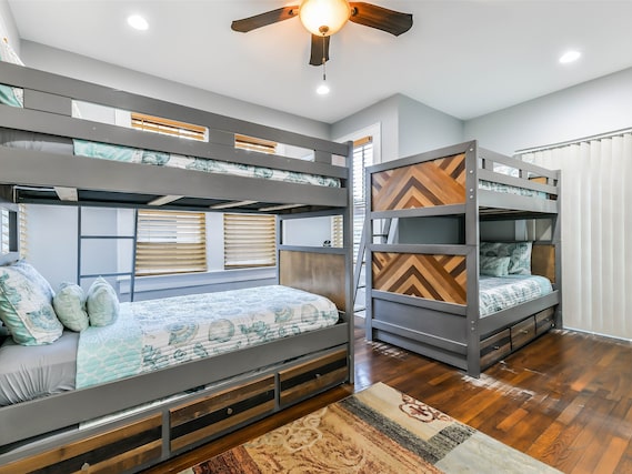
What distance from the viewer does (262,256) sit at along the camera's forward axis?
4.06 meters

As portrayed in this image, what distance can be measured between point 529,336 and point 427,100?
294 cm

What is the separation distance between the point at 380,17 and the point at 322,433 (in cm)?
260

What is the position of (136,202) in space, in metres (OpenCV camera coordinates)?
(-1.38, -0.26, 2.20)

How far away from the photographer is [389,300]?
3.00 meters

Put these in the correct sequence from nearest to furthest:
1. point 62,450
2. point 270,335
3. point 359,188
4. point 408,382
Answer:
point 62,450, point 270,335, point 408,382, point 359,188

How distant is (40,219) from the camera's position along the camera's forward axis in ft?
8.17

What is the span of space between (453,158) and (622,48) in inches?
77.2

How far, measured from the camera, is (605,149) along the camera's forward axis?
3.33m

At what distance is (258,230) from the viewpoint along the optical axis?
403 centimetres

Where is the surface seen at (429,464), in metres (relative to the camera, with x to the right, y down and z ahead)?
(0.54, 1.10, 1.47)

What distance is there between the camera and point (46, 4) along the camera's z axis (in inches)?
81.5

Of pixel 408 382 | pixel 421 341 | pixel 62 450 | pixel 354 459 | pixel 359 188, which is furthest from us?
pixel 359 188

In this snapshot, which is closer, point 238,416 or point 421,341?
point 238,416

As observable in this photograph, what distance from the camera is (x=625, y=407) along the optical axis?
201 centimetres

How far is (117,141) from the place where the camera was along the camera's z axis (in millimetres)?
1270

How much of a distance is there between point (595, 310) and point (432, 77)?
10.3ft

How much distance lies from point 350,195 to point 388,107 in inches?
84.0

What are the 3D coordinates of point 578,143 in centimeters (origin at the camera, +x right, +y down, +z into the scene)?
(294, -105, 352)

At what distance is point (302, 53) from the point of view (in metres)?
2.78

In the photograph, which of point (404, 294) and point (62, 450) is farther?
point (404, 294)

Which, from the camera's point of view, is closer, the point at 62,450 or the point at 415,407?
the point at 62,450

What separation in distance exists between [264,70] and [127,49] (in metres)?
1.27
